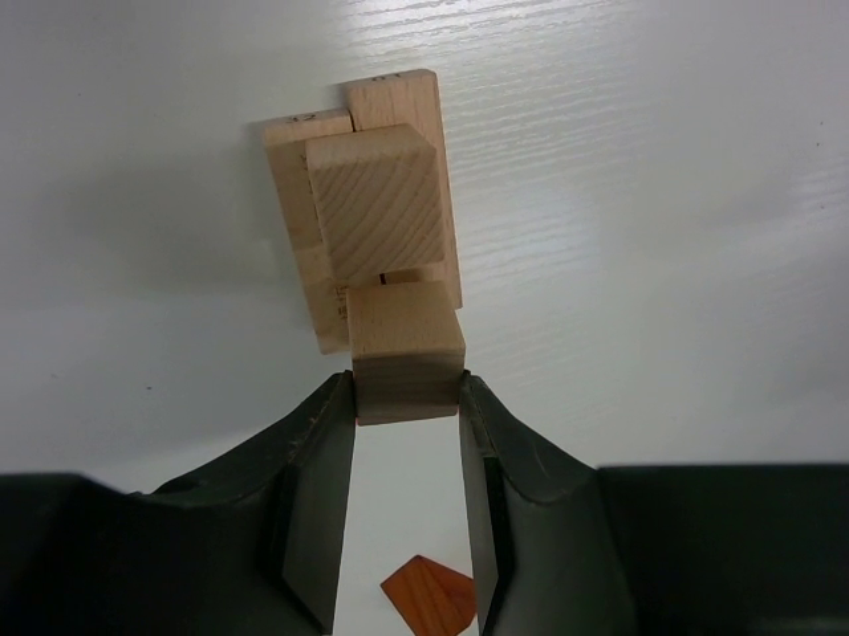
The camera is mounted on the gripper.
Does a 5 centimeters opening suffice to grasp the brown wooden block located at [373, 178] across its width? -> yes
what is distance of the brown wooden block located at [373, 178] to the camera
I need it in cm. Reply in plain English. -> Estimated at 12.0 centimeters.
